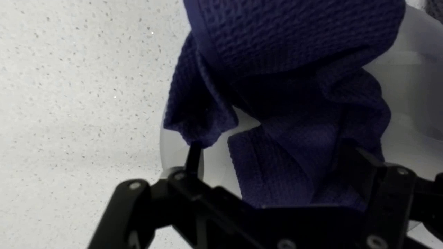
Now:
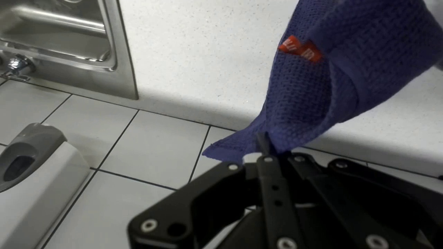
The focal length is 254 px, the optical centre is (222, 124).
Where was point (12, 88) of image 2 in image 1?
out of view
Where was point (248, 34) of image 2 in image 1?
[129, 150]
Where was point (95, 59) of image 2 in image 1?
out of view
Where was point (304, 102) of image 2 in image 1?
moved
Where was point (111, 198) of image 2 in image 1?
out of view
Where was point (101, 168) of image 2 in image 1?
out of view
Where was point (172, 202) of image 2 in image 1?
on the gripper
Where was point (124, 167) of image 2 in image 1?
out of view
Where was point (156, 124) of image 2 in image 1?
out of view
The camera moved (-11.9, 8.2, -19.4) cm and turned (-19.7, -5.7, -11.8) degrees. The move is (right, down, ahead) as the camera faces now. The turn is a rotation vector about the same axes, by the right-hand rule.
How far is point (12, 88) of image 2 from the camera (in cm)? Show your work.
Match in image 1: out of view, so can't triangulate
Estimated depth ≈ 70.1 cm
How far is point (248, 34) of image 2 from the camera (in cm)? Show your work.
Match in image 1: (129, 150)
Lens distortion: small
Without the rotation = (129, 150) rotated by (19.7, 5.7, 11.8) degrees = (160, 45)
Disparity in x = 160 - 248 = -88 px
Pixels from centre = 160 - 222 = -62 px
Depth = (focal length * move right - pixels from centre * move ahead) / disparity = (254 * (-11.9) - (-62) * (-19.4)) / (-88) = (-3022.6 - 1202.8) / (-88) = -4225.4 / (-88) = 48.0 cm
